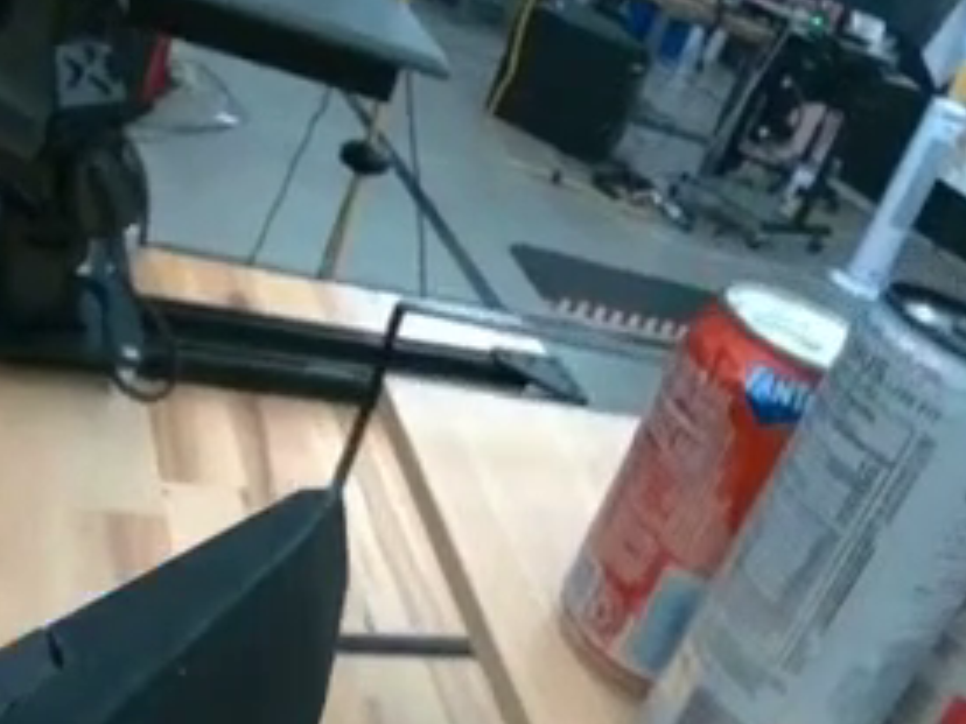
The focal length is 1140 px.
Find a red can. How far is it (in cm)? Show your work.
Pixel: (764, 341)
Edge pixels: (592, 655), (788, 295)
Apparent size = sqrt((788 - 592)^2 + (655 - 295)^2) = 410 px
True size ≈ 12.5 cm
Distance from the camera = focal length * true size / apparent size = 1140 * 12.5 / 410 = 34.8 cm
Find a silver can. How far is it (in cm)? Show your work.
Pixel: (922, 459)
Edge pixels: (745, 527), (936, 632)
Apparent size = sqrt((936 - 745)^2 + (632 - 527)^2) = 218 px
True size ≈ 5.2 cm
Distance from the camera = focal length * true size / apparent size = 1140 * 5.2 / 218 = 27.2 cm
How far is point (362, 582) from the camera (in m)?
0.583
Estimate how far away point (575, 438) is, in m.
0.496
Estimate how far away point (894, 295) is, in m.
0.276
